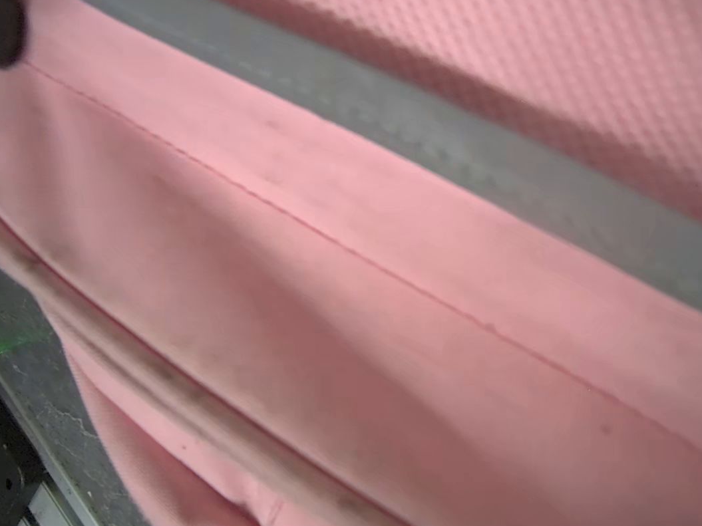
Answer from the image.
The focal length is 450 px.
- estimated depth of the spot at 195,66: 3.2 in
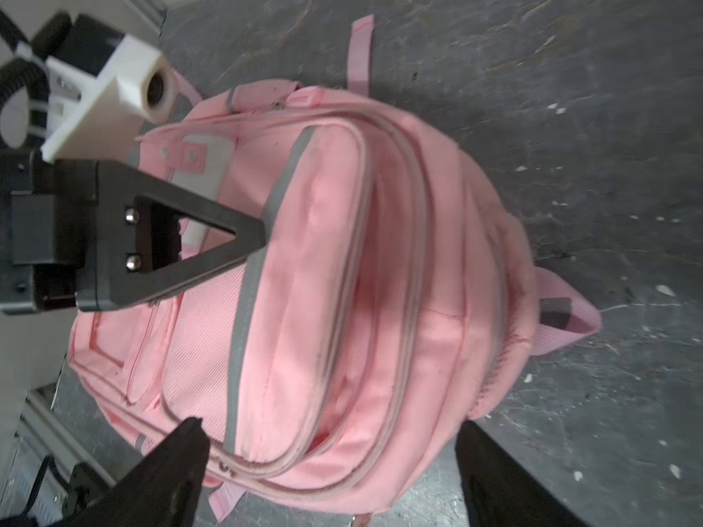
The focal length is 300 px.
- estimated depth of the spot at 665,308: 8.4 in
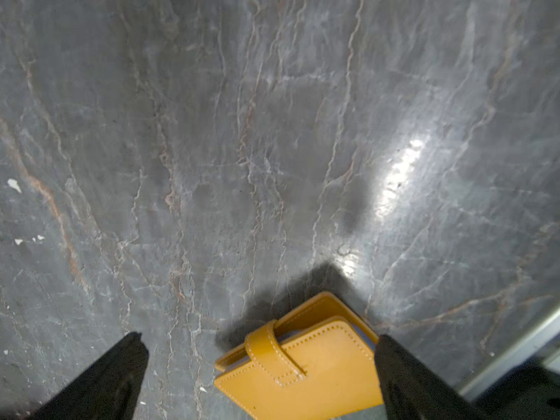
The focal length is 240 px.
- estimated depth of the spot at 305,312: 5.5 in
